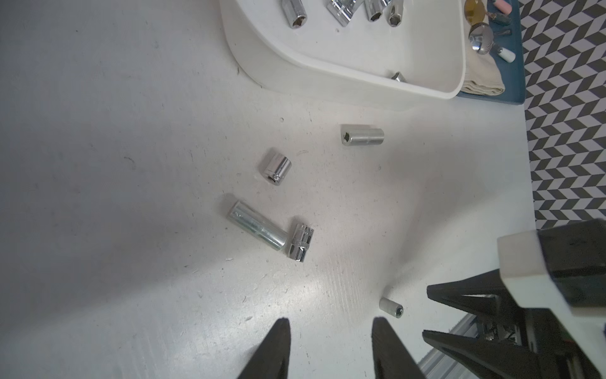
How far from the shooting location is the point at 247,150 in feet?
0.588

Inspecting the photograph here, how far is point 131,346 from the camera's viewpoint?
13.9 cm

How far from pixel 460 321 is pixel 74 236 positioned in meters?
0.450

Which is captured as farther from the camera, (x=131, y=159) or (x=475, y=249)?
(x=475, y=249)

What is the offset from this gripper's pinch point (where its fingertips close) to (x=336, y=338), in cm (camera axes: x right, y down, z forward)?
(2.0, 8.5, 12.5)

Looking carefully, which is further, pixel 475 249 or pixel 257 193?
pixel 475 249

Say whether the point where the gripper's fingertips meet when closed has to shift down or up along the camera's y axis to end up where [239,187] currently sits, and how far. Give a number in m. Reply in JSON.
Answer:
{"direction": "up", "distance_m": 0.060}

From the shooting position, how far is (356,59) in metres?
0.245

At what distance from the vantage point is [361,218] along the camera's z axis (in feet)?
0.797

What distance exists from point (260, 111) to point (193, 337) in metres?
0.175

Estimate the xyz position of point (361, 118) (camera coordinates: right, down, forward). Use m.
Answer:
(0.053, -0.088, 0.247)

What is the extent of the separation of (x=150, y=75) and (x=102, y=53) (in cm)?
2.5

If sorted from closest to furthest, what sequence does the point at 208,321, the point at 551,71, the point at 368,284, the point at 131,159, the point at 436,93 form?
the point at 131,159, the point at 208,321, the point at 436,93, the point at 368,284, the point at 551,71

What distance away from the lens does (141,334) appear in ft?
0.464

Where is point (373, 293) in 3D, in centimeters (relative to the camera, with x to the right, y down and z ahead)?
(6.6, 10.2, 24.8)

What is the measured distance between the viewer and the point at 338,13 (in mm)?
223

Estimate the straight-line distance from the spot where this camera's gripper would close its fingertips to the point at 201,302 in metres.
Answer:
0.111

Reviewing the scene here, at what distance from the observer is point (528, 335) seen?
5.91 inches

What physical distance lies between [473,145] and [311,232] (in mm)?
354

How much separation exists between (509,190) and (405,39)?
0.390m

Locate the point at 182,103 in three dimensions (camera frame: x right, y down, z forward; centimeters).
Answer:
(-9.9, -6.6, 15.6)

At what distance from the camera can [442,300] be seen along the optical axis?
221 millimetres

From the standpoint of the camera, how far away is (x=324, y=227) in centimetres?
21.7

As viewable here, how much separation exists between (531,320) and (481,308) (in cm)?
5.4

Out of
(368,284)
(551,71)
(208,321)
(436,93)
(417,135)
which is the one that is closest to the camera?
(208,321)

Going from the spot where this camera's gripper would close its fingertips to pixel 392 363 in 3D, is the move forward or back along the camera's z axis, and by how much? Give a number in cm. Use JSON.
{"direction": "back", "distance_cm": 3.0}

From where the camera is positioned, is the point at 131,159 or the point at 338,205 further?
the point at 338,205
